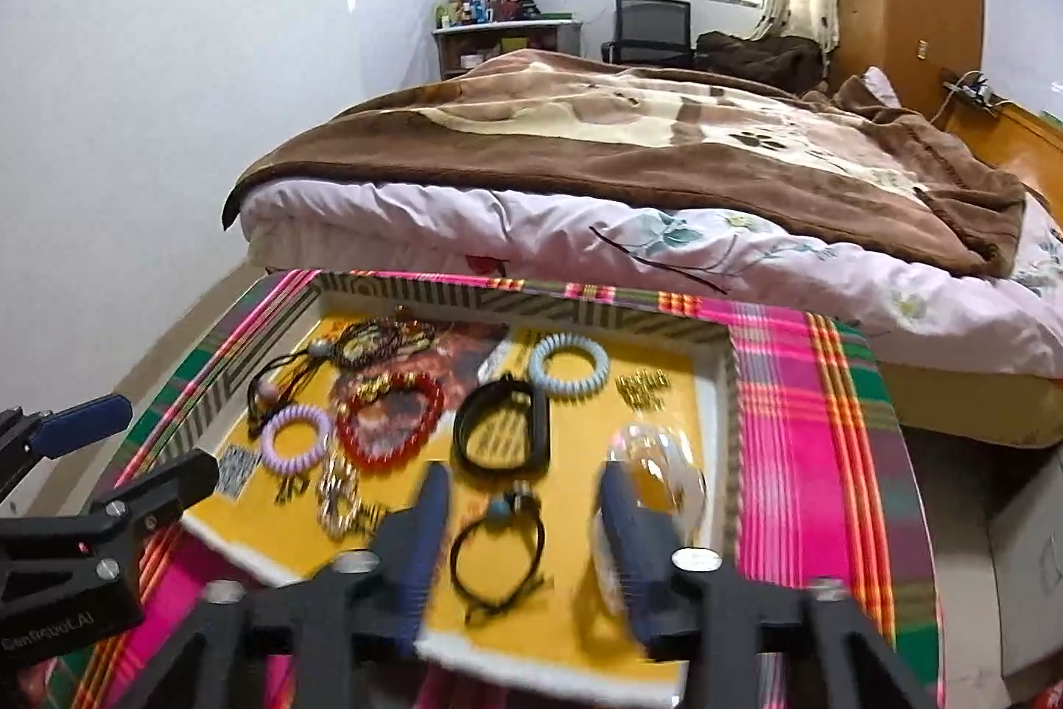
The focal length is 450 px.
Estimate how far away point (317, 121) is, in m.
1.510
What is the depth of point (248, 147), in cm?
124.6
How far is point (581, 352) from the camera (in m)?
0.308
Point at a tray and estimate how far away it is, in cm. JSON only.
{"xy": [563, 646], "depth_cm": 17.4}
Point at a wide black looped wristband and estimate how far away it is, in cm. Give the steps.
Position in the image: (497, 393)
Edges: (453, 428), (548, 424)
Size in the image = √((548 − 453)² + (428 − 424)²) = 95 px
Real size ≈ 5.3 cm
Depth = focal length × real size / size in the image = 450 × 5.3 / 95 = 25.1 cm
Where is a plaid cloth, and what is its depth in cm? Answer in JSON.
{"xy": [829, 490], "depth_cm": 21.6}
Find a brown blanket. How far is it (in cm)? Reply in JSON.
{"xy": [862, 171], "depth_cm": 78.2}
